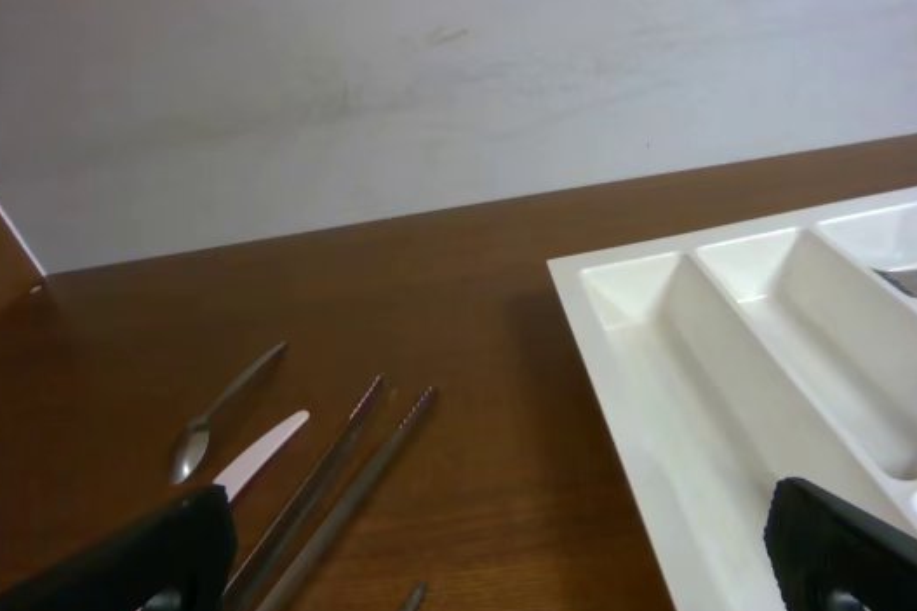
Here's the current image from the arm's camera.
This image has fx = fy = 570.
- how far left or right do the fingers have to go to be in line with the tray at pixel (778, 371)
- I'd say 13.8 centimeters to the right.
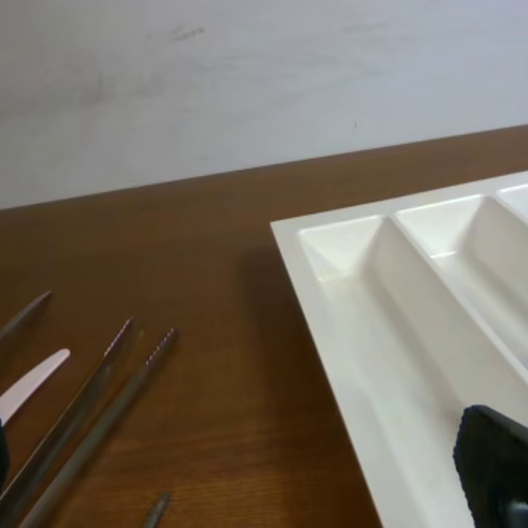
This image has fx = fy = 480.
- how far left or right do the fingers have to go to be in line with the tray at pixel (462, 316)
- I'd say 13.7 centimeters to the right.
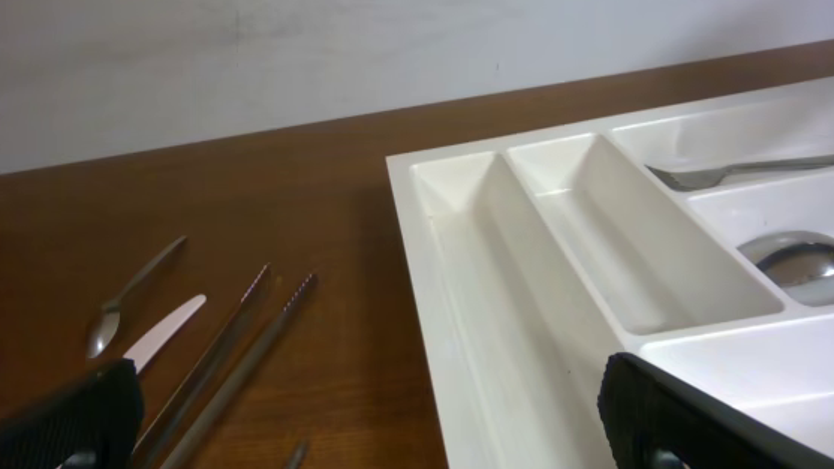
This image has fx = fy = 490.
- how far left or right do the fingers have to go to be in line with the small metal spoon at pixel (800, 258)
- I'd say 26.9 centimeters to the right.
